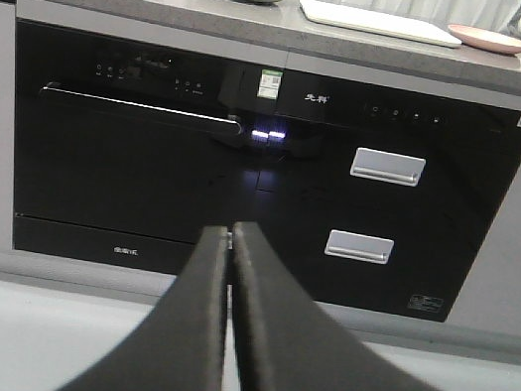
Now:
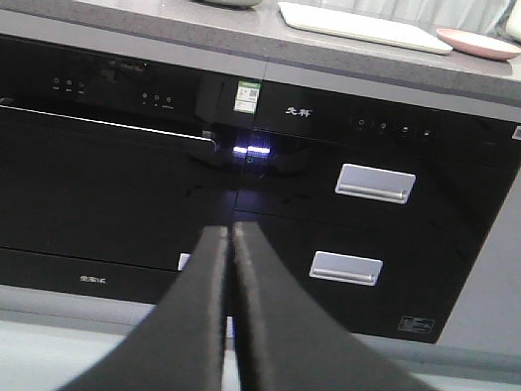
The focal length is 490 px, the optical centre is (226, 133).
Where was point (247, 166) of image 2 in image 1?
[267, 149]
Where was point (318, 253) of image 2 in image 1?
[333, 231]
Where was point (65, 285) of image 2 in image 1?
[100, 255]
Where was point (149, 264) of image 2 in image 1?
[176, 238]
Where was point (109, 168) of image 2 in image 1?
[143, 147]
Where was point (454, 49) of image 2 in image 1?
[463, 43]
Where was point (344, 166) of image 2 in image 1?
[359, 149]
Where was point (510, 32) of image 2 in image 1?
out of view
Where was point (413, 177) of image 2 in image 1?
[423, 161]
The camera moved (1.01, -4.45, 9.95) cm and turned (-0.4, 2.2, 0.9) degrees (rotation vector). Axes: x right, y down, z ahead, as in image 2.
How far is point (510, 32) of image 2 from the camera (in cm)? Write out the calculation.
Same point in image 1: out of view, so can't triangulate
Depth ≈ 150.2 cm
